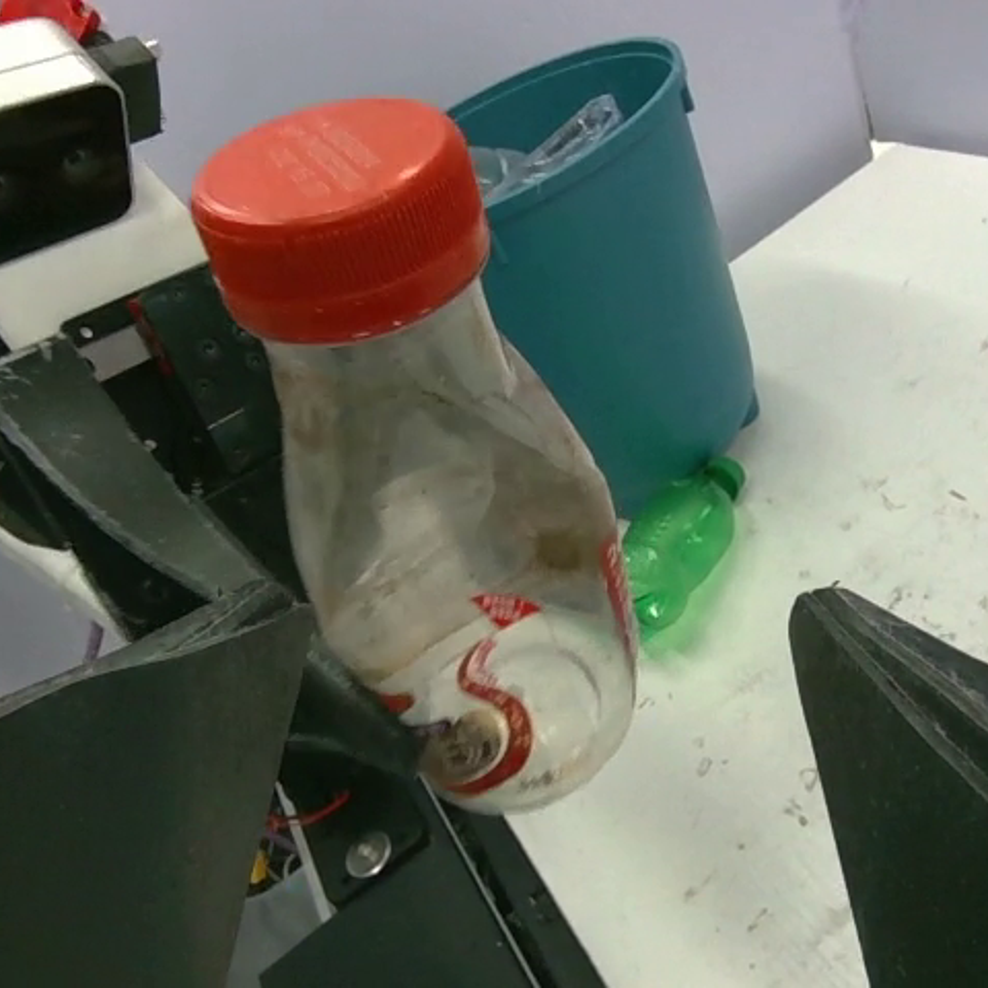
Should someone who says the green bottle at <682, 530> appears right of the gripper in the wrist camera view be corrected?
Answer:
no
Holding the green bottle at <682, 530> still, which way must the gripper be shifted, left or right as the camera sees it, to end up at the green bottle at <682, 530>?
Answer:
right
